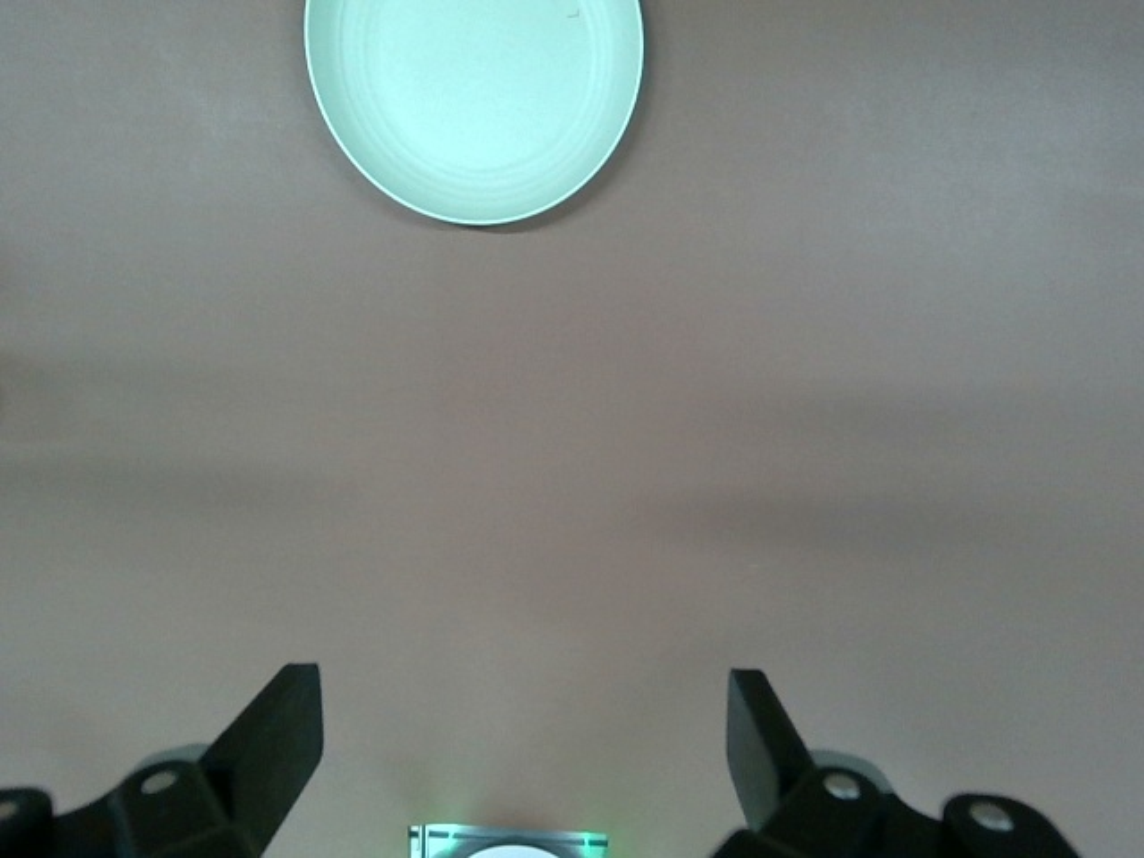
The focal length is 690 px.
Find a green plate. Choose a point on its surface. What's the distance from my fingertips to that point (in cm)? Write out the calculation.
Where the fingertips would meet: at (531, 683), depth ≈ 16.4 cm
Green plate: at (474, 99), depth ≈ 48.6 cm
Ahead = object depth - fingertip depth = 48.6 - 16.4 = 32.2 cm
Right of the fingertips ≈ -6.1 cm
Down from the fingertips ≈ -29.5 cm
Total distance = √(ahead² + right² + down²) = √(32.2² + (-6.1)² + (-29.5)²) = 44.1 cm
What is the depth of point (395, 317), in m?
0.531
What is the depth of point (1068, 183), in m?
0.504
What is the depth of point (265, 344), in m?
0.538
